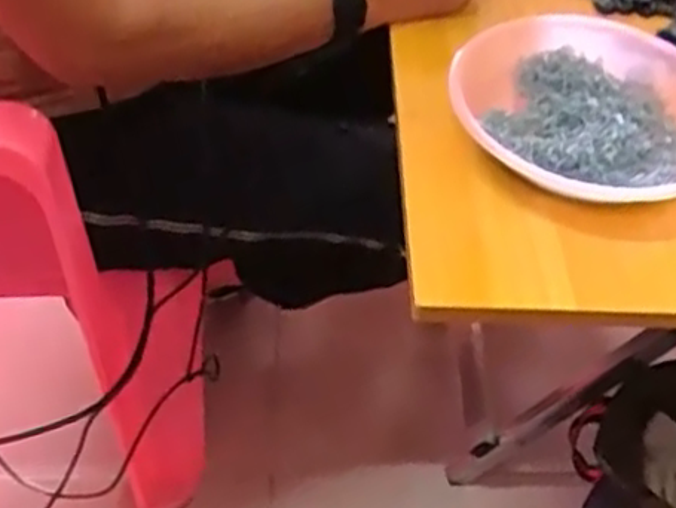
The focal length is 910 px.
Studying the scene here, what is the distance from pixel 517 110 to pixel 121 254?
1.064 ft

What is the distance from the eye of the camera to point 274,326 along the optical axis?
4.046ft

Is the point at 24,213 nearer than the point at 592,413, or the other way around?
the point at 24,213

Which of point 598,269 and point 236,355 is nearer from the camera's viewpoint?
point 598,269

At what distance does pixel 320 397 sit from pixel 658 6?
0.70 meters

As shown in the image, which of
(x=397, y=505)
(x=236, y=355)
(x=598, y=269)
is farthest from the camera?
(x=236, y=355)

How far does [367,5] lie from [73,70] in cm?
21.4

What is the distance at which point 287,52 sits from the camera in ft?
2.15

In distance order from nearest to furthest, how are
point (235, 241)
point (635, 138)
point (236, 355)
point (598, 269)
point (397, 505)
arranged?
1. point (598, 269)
2. point (635, 138)
3. point (235, 241)
4. point (397, 505)
5. point (236, 355)

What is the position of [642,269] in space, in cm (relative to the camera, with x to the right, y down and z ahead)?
(18.5, 0.9, 54.4)

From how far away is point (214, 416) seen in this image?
125.1 centimetres

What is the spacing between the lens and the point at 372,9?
0.67m

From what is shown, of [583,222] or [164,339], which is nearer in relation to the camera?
[583,222]

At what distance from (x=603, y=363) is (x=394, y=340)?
1.322ft

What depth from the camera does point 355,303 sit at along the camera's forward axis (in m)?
1.20

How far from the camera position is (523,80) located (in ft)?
2.11

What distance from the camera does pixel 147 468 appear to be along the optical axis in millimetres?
922

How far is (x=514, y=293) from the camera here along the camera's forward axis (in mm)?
514

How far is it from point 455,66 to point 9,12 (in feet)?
0.92

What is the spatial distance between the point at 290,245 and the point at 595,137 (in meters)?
0.27

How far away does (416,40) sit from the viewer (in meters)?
0.68

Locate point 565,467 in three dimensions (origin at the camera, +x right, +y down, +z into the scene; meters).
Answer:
(0.245, 0.229, 0.971)

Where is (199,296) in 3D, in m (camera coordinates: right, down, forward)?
(-0.111, 0.034, 0.740)
